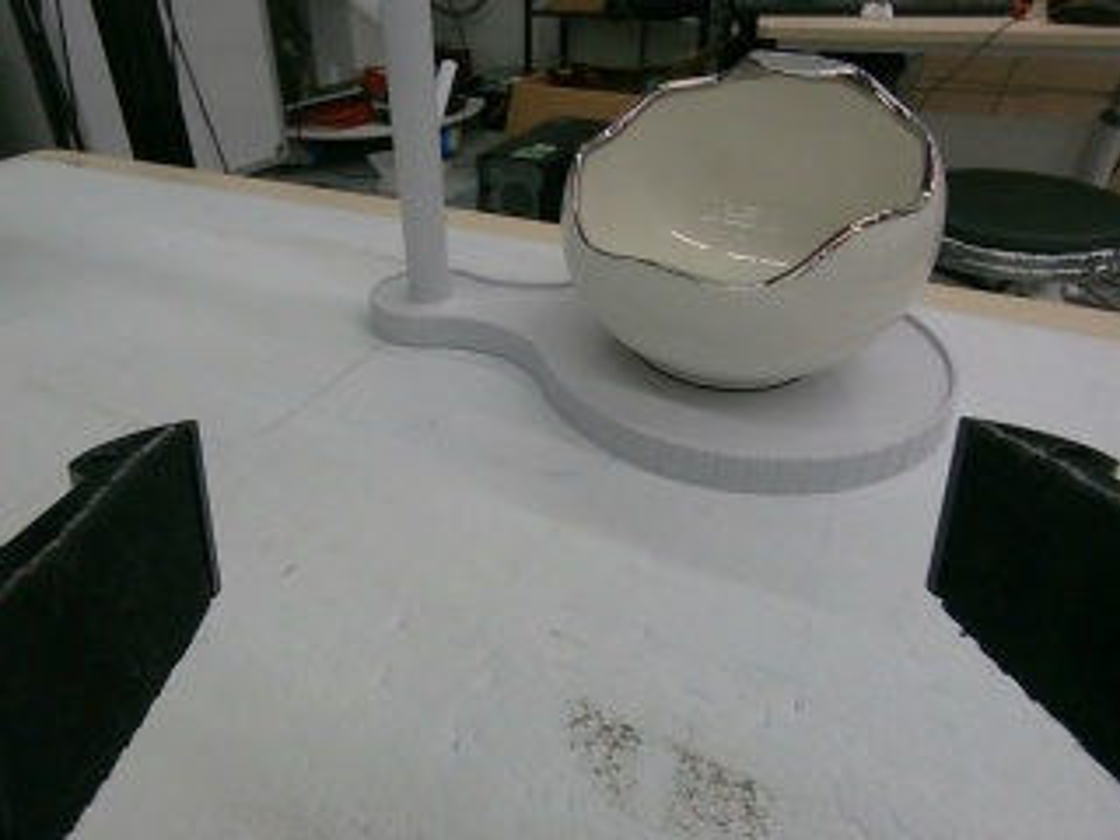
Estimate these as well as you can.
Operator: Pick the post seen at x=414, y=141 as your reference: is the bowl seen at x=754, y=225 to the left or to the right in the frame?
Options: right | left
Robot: right
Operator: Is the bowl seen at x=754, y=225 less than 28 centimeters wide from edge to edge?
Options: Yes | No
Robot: Yes
